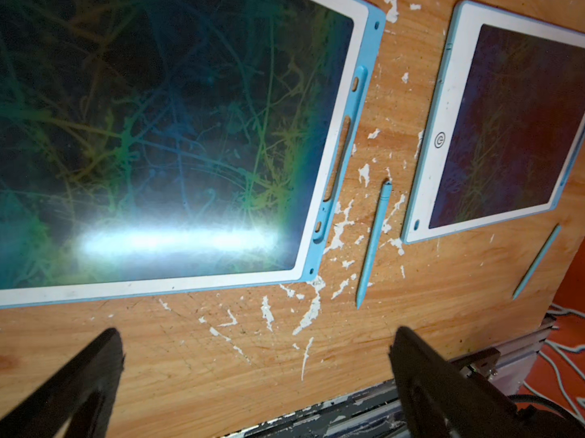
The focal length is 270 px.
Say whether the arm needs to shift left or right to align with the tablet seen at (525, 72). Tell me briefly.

Right!

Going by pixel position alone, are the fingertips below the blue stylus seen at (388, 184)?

Yes.

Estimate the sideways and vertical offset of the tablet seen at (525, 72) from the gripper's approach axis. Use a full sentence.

It's 25.6 centimeters to the right and 6.6 centimeters up in the gripper's frame.

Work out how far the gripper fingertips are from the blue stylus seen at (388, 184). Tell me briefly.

Around 18.4 centimeters to the blue stylus seen at (388, 184).

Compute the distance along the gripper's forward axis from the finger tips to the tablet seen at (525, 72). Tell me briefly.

Estimated 21.2 centimeters.

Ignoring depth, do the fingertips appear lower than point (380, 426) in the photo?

No.

